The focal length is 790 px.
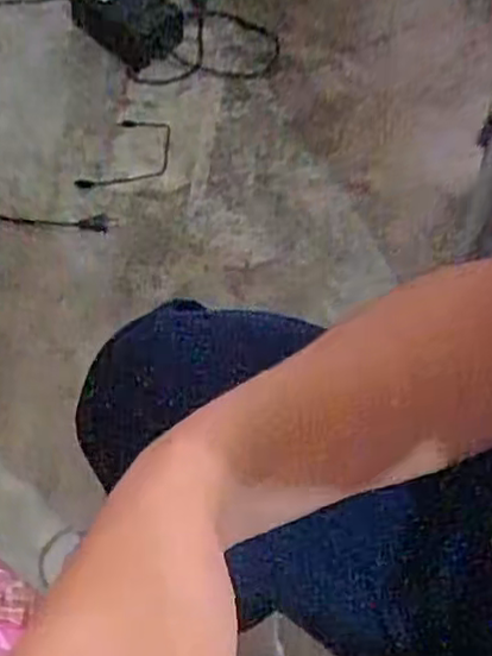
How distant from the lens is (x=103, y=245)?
3.824 ft

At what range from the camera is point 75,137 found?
1301mm

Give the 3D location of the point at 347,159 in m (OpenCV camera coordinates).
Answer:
(0.157, -0.265, 1.453)

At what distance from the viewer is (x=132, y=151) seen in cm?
129.1

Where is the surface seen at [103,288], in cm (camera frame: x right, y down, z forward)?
(-20.3, -5.3, 113.2)

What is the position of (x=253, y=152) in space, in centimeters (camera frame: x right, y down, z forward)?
(0.2, -25.7, 131.3)

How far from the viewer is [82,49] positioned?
130.1 centimetres

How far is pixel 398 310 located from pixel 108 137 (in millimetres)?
986

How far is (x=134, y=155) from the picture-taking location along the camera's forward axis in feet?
4.233

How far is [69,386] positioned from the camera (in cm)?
102.2

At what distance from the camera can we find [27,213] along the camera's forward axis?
1222 millimetres

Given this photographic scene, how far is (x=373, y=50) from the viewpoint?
61.42 inches

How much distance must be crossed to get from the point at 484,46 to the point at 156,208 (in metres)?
0.922

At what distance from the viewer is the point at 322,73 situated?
1.598m
